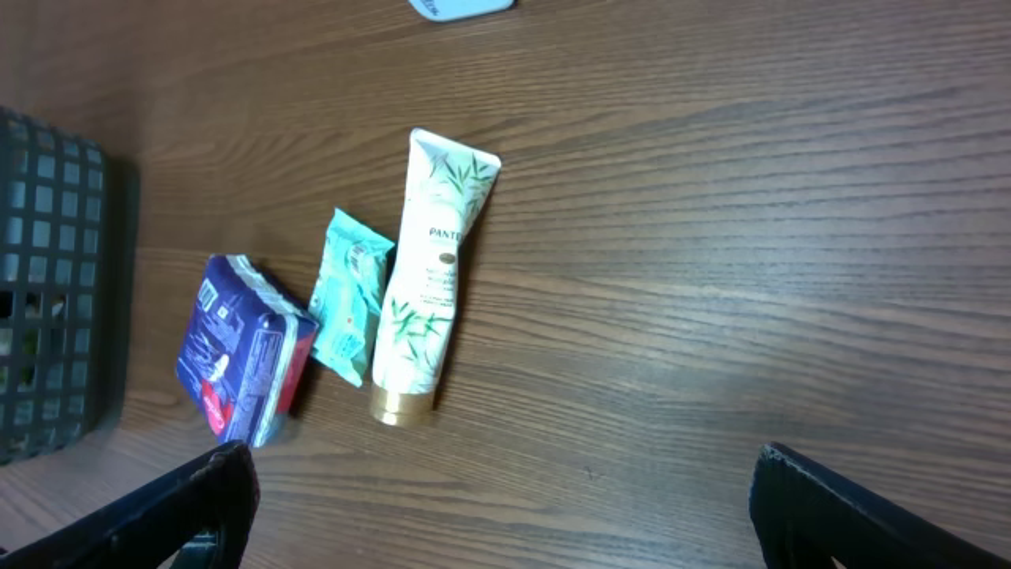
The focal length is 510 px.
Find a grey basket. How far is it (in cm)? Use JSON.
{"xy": [65, 269], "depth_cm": 54.1}
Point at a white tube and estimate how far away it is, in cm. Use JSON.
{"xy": [451, 171], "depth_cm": 36.6}
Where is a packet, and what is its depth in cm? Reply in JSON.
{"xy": [345, 305], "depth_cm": 42.5}
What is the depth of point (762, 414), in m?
0.307
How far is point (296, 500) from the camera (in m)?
0.469
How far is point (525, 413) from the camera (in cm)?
37.5
